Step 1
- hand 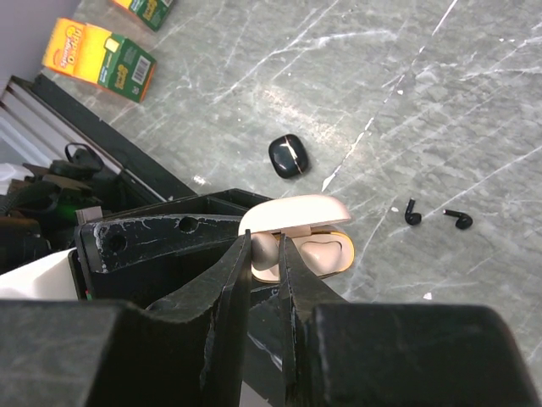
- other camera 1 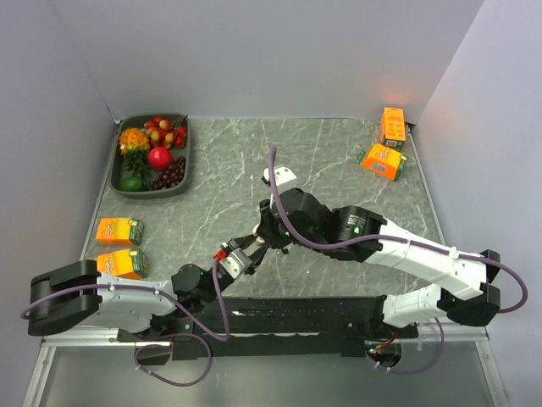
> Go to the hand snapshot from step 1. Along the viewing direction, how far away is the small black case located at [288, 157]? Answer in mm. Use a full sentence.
Judging by eye, the small black case located at [288, 157] is 411 mm from the camera.
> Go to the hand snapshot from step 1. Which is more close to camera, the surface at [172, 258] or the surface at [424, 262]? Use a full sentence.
Depth-wise, of the surface at [172, 258] and the surface at [424, 262], the nearer is the surface at [172, 258].
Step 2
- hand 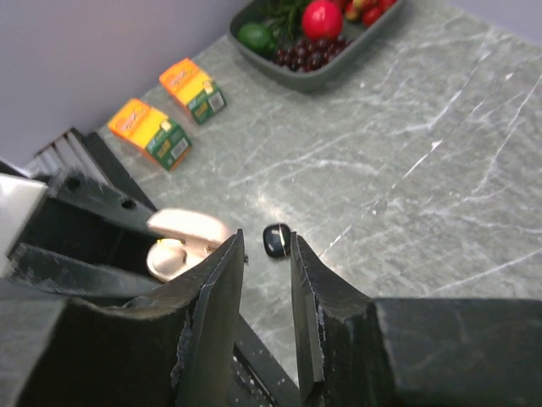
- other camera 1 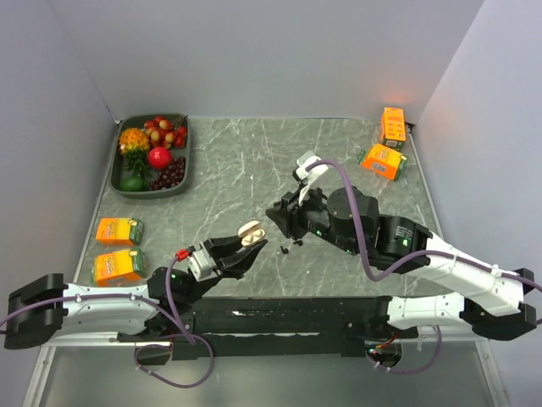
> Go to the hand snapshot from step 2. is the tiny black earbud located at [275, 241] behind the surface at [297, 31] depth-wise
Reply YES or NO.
NO
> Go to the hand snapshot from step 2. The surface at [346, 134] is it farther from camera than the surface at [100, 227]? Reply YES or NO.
YES
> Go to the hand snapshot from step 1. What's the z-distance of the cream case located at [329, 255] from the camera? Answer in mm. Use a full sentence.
From where the picture was taken, the cream case located at [329, 255] is about 159 mm away.
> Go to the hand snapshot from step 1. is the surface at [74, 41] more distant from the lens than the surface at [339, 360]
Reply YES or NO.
YES
